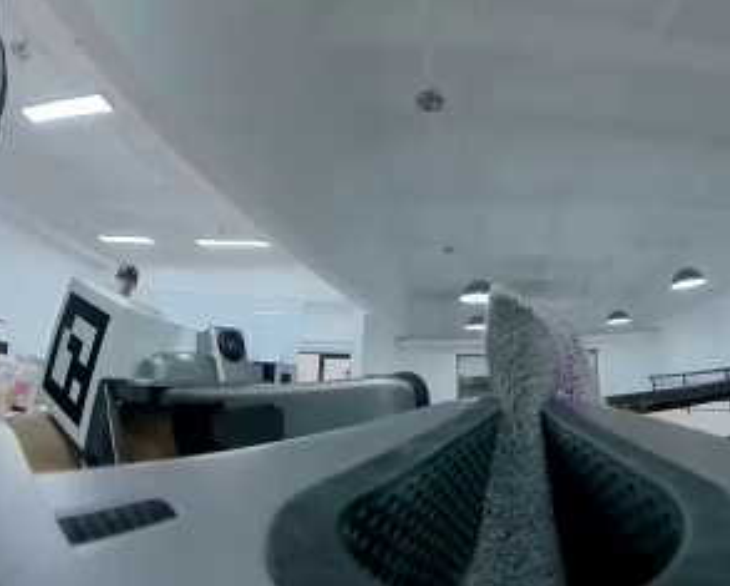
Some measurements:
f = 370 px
What is the distance between the camera and the spot at pixel (260, 110)? Round it. Answer: 2.5m
Let me know the depth of the spot at pixel (589, 228). Round it. Answer: 5.1m
the camera and the spot at pixel (584, 225) less than 3m apart? Return a boolean. Answer: false
What's the depth to the spot at pixel (382, 235)? Round it. Answer: 5.7m
The spot at pixel (260, 110) is how far from the spot at pixel (589, 228)? Round it. Answer: 5.0m
